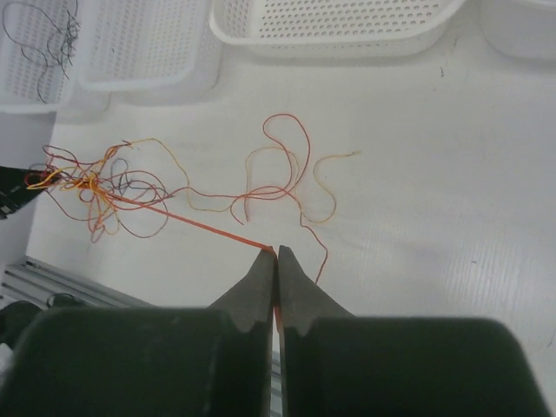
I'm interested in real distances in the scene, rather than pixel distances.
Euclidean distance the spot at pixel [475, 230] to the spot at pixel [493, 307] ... 92 millimetres
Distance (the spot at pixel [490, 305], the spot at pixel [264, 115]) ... 413 millimetres
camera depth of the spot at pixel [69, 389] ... 30 millimetres
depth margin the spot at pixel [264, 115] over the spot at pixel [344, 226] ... 74 millimetres
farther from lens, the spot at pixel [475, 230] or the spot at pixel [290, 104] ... The spot at pixel [290, 104]
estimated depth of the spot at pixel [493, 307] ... 393 millimetres
